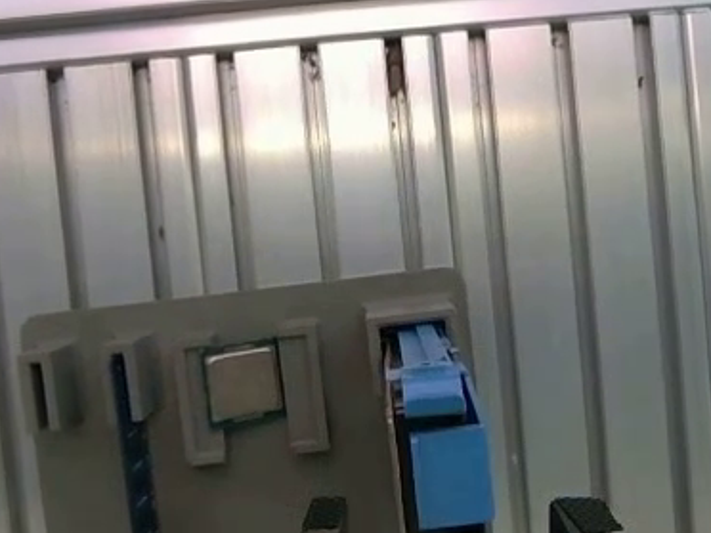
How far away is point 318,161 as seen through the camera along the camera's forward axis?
1.196 ft

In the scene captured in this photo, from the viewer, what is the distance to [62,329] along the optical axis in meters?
0.360

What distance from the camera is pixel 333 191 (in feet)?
1.195

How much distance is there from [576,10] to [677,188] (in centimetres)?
9.9

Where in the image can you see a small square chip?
(239, 383)

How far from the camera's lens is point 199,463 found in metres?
0.350

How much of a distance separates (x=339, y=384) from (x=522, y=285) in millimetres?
99

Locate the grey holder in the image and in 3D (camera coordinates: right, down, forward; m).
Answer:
(341,308), at (-0.006, 0.019, 0.354)

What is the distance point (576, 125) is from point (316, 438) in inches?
7.54

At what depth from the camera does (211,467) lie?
1.184 ft

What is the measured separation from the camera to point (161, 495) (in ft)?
1.190

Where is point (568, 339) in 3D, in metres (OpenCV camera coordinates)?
(0.103, 0.035, 0.362)

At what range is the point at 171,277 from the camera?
369 millimetres

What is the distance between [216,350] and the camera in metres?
0.348

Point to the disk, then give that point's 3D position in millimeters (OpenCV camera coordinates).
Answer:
(446, 476), at (24, 56, 204)

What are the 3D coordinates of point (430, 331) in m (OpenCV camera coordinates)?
(0.030, 0.026, 0.303)

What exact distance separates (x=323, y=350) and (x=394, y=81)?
0.434 feet
